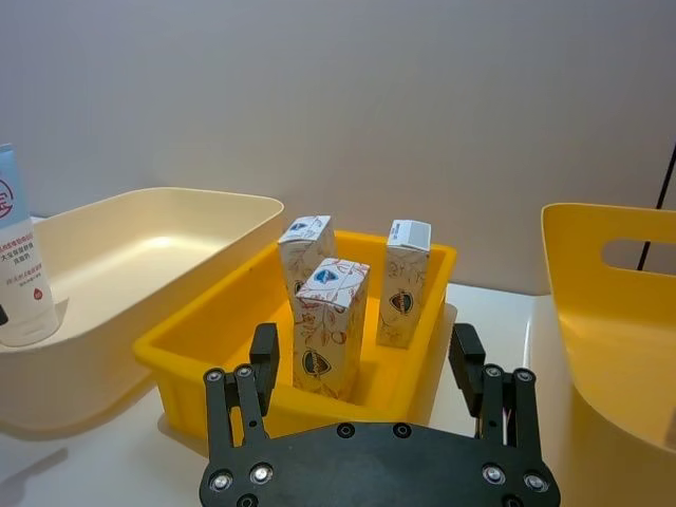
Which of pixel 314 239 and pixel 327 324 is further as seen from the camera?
pixel 314 239

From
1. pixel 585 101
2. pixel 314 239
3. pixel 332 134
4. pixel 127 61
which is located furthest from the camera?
pixel 127 61

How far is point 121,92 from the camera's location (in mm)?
563

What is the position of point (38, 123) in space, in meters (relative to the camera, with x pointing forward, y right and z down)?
(0.642, -0.470, -0.204)

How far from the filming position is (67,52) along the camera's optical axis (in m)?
0.56

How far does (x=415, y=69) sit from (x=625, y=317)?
1.048 feet

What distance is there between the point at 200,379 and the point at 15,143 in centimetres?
68.4

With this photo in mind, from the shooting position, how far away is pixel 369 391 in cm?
32.6

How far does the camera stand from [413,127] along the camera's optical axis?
0.44 m

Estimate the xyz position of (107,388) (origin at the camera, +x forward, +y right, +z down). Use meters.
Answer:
(0.295, -0.167, 0.096)

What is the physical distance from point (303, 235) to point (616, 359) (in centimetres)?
29.7

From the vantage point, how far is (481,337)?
15.54 inches

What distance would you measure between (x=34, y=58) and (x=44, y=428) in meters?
0.56

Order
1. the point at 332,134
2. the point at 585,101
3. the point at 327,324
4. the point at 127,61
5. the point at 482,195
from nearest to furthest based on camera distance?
the point at 327,324 < the point at 585,101 < the point at 482,195 < the point at 332,134 < the point at 127,61

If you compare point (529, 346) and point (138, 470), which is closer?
point (138, 470)

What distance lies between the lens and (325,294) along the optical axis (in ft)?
0.85

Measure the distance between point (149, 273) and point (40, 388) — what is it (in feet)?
0.89

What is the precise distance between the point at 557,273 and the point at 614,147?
12.7 centimetres

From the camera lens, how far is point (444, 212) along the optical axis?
18.30 inches

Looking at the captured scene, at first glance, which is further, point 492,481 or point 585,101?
point 585,101

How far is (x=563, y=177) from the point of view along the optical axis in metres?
0.41

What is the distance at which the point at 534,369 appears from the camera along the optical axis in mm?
333

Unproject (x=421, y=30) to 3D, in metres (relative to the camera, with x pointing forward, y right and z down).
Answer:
(0.401, 0.080, -0.218)
